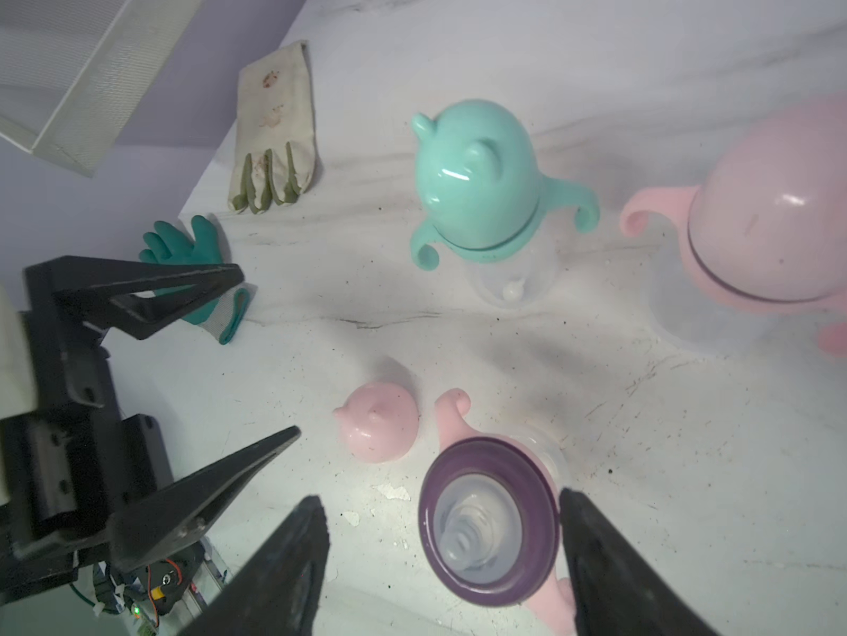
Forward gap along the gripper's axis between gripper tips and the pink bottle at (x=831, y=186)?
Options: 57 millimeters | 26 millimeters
57 millimeters
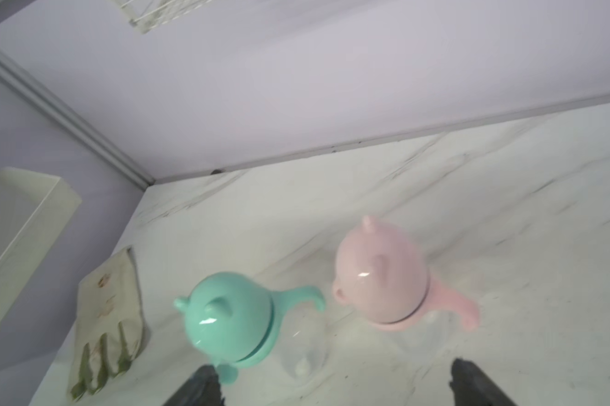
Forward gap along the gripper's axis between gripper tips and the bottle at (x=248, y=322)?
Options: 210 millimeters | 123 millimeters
123 millimeters
